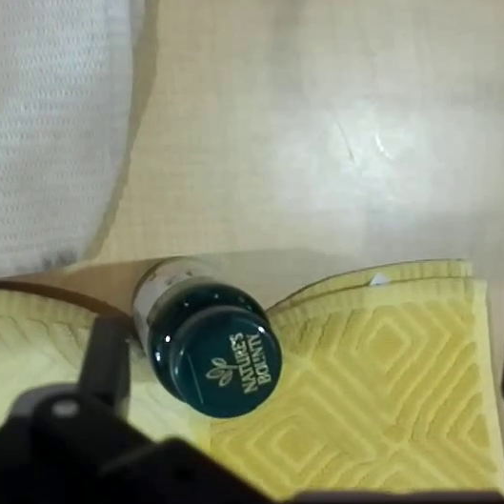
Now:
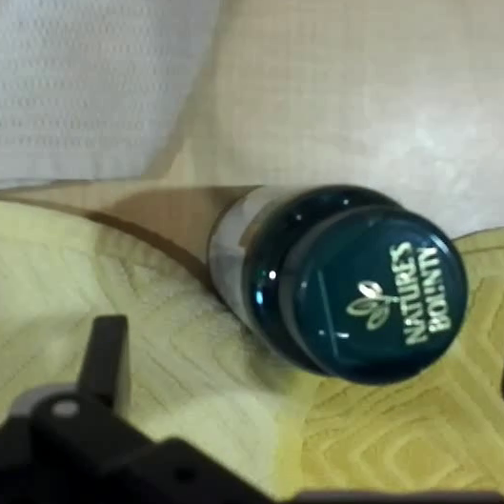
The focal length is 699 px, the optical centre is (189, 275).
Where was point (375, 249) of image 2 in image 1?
[221, 338]
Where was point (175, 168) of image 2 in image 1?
[104, 249]
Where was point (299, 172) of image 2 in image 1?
[196, 246]
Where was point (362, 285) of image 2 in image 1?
[214, 360]
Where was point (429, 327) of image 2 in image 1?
[258, 381]
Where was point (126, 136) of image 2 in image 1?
[65, 237]
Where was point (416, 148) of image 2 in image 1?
[280, 221]
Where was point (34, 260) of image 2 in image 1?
[5, 328]
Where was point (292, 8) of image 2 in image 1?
[181, 129]
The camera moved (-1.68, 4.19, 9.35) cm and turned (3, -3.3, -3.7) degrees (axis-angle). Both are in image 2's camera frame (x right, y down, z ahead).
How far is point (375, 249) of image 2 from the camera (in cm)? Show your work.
Match in image 1: (221, 338)
Lens distortion: small
With the camera's turn undone = (221, 338) rotated by (-3, 3.3, 3.7) degrees = (256, 379)
Shift in y = 379 - 249 = 130 px
Pixels from centre = 379 - 275 = 104 px
Depth = (focal length * move down - pixels from centre * move ahead) / shift = (699 * 4.19 - 104 * 9.35) / 130 = (2928.81 - 972.4) / 130 = 1956.41 / 130 = 15.0 cm
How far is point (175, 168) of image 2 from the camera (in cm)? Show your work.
Match in image 1: (104, 249)
Lens distortion: small
With the camera's turn undone = (104, 249) rotated by (-3, 3.3, 3.7) degrees = (145, 282)
Shift in y = 282 - 168 = 114 px
Pixels from centre = 282 - 275 = 7 px
Depth = (focal length * move down - pixels from centre * move ahead) / shift = (699 * 4.19 - 7 * 9.35) / 114 = (2928.81 - 65.45) / 114 = 2863.36 / 114 = 25.1 cm
